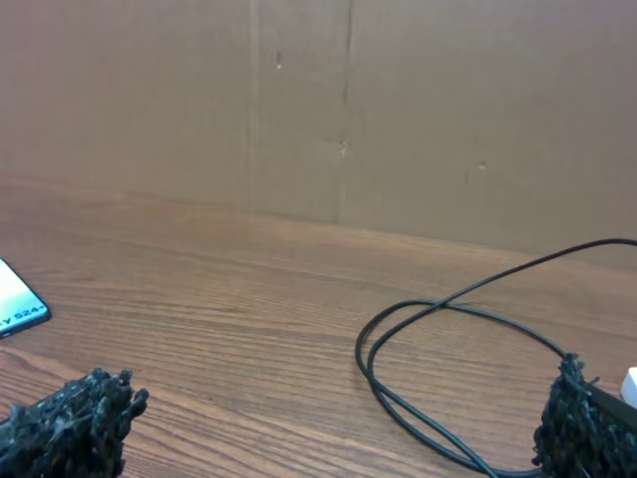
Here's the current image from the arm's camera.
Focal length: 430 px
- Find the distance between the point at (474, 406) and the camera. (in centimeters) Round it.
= 34
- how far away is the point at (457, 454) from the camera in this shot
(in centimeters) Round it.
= 30
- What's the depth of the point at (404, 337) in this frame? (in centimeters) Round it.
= 41
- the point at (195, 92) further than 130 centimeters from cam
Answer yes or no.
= No
